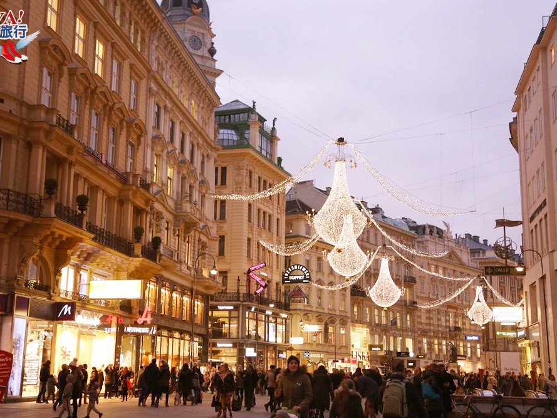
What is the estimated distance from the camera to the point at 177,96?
47901mm

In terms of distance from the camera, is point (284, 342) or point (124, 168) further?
point (284, 342)

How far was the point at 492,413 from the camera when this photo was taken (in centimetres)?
1894

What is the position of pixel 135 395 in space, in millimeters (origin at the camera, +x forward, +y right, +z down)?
(35958, -6788, 8802)

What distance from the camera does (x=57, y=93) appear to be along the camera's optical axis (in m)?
30.7

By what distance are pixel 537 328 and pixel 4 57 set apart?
35235mm

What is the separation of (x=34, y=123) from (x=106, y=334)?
42.5 feet

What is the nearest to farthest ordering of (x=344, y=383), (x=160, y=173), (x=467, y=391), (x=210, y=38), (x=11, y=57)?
(x=344, y=383) → (x=11, y=57) → (x=467, y=391) → (x=160, y=173) → (x=210, y=38)

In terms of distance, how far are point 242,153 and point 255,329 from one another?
51.3ft

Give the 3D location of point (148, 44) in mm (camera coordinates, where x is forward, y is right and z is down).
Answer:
(42328, -7221, -9173)

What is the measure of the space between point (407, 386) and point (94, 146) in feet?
82.6

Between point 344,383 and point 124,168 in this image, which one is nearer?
point 344,383

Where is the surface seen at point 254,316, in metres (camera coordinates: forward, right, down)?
(65.73, -2.06, 9.25)

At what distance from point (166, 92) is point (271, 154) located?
31.4m

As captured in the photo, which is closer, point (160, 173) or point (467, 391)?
point (467, 391)

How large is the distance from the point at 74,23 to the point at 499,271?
77.2 ft

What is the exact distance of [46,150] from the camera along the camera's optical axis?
28.8 meters

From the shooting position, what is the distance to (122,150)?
3785 cm

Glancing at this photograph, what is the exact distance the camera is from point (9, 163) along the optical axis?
27.3 meters

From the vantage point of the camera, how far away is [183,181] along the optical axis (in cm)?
4881

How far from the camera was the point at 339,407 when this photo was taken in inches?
541

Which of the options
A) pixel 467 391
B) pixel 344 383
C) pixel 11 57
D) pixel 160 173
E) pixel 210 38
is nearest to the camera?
pixel 344 383

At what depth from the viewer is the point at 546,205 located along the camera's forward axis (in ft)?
143
